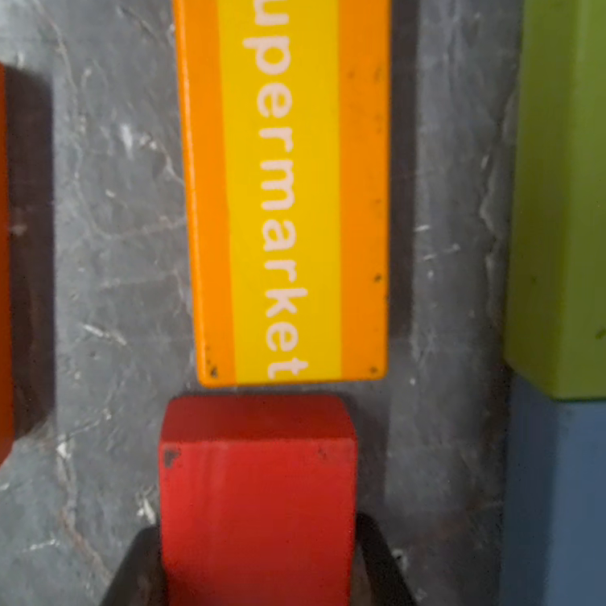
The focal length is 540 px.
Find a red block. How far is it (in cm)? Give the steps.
Position in the image: (257, 456)
Edge pixels: (167, 579), (349, 579)
Size in pixels = 349 - 167 = 182 px
Physical size ≈ 2.8 cm
Depth = focal length * physical size / size in pixels = 540 * 2.8 / 182 = 8.3 cm
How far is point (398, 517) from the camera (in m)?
0.10
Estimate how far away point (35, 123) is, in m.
0.09
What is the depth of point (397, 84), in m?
0.09
